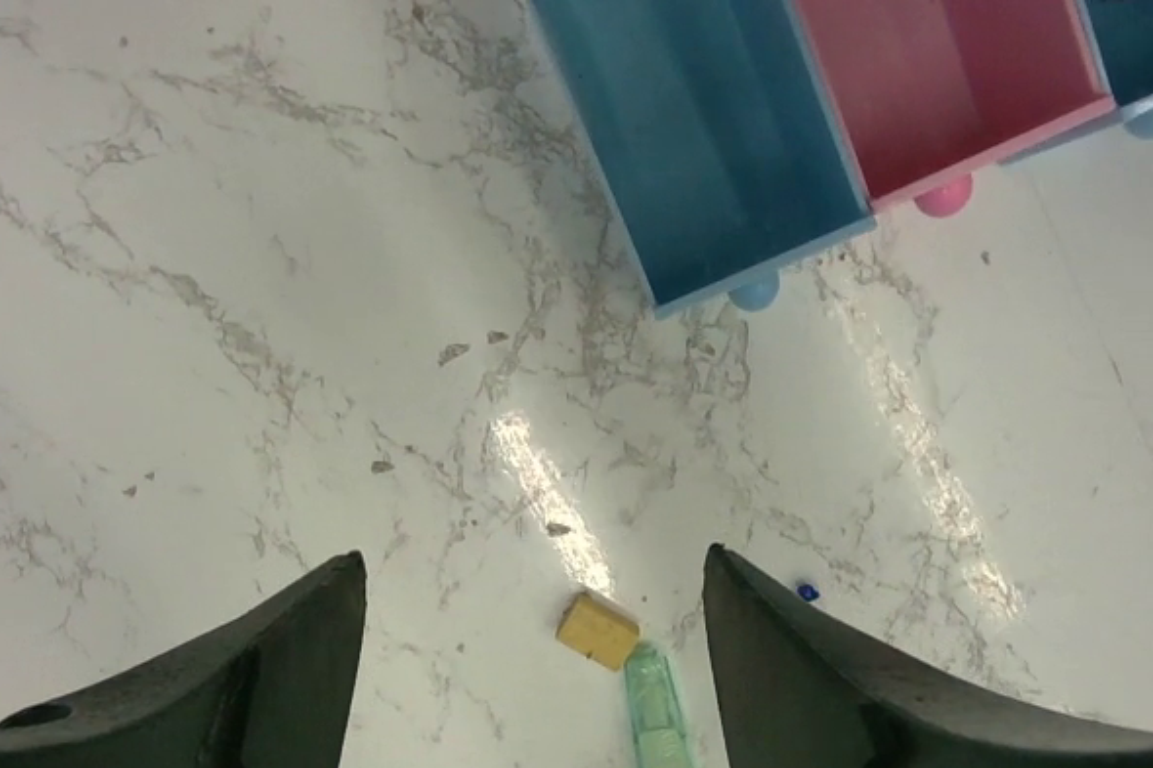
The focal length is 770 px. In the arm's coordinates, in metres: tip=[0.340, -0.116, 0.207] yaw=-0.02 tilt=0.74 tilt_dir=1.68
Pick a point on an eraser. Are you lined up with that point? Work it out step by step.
Eraser: pixel (598, 630)
Going straight down, the gripper lands at: (590, 448)
Gap right in the image ≈ 0.005 m
Gap up in the image ≈ -0.081 m
Image right, in the arm's axes = (cos(yaw), sin(yaw)) = (cos(-0.02), sin(-0.02)) = (1.000, -0.020)
Image up, in the arm's axes = (-sin(yaw), cos(yaw)) = (0.020, 1.000)
Move = gap right · image right + gap up · image up = 0.005 · (1.000, -0.020) + (-0.081) · (0.020, 1.000) = (0.003, -0.081) m
Target = tip + move = (0.340, -0.116) + (0.003, -0.081) = (0.343, -0.197) m
Distance to move = √(0.003² + (-0.081)²) = 0.081 m
Lined up (within 0.02 m)? 0.081 ≥ 0.02, so no
